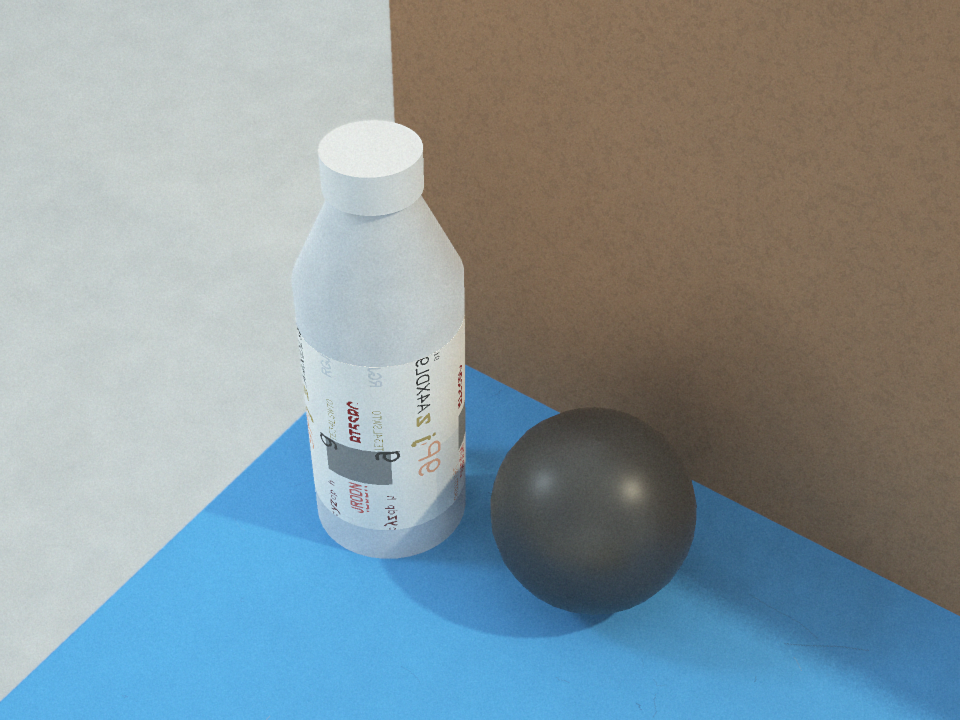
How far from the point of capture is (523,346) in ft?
1.680

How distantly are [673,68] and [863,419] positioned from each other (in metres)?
0.127

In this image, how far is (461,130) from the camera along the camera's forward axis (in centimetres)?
46.9

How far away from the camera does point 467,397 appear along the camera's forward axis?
0.527m

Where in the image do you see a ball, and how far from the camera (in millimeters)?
(593, 511), 405 millimeters

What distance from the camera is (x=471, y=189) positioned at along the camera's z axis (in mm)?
482

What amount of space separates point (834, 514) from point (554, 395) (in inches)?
4.55

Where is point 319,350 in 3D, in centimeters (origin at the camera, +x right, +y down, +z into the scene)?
(-4.9, -0.3, 41.1)

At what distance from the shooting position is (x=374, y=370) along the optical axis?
0.407 metres

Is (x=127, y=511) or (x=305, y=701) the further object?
(x=127, y=511)

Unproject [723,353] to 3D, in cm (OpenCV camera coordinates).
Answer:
(8.1, -0.2, 45.0)

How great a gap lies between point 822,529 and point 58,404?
1337 millimetres

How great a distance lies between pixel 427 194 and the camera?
49.8cm

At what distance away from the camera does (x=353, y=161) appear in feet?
1.250

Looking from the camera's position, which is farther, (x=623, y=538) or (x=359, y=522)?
(x=359, y=522)

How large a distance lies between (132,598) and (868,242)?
0.864 feet

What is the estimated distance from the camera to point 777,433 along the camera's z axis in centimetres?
45.4
